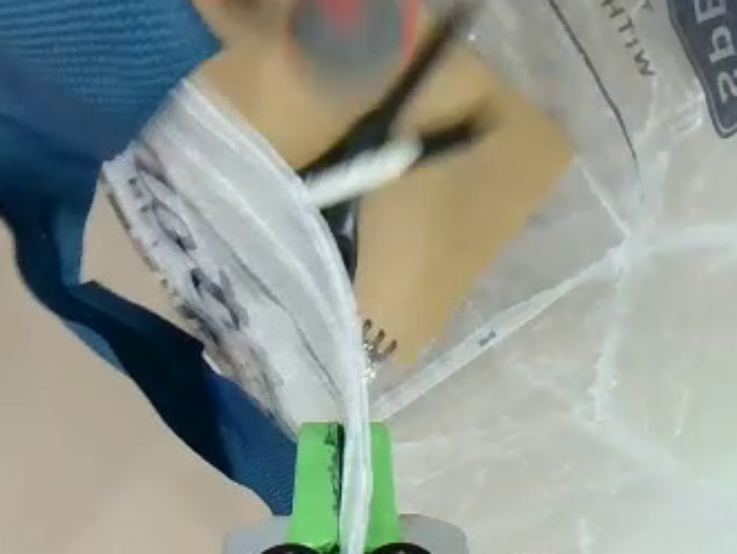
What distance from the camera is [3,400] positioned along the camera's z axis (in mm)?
354

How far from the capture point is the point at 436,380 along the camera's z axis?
39.8cm

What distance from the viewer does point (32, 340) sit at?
13.96 inches

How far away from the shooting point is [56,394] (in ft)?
1.18

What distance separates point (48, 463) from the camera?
362mm

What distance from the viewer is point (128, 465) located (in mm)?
373

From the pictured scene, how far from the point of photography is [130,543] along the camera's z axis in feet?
1.23
